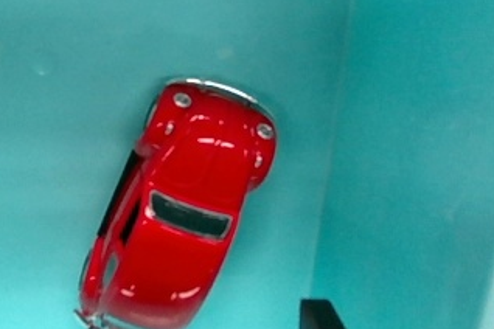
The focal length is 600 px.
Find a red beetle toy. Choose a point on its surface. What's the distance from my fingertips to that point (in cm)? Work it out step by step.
Where the fingertips would meet: pixel (127, 311), depth ~ 16.4 cm
Red beetle toy: pixel (205, 148), depth ~ 21.4 cm
Forward = object depth - fingertip depth = 21.4 - 16.4 = 5.0 cm
Right of the fingertips ~ 2.5 cm
Down from the fingertips ~ -4.0 cm
Distance = sqrt(forward**2 + right**2 + down**2) = sqrt(5.0**2 + 2.5**2 + (-4.0)**2) = 6.9 cm
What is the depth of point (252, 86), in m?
0.23
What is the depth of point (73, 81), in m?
0.23
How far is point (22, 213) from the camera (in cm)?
24.7
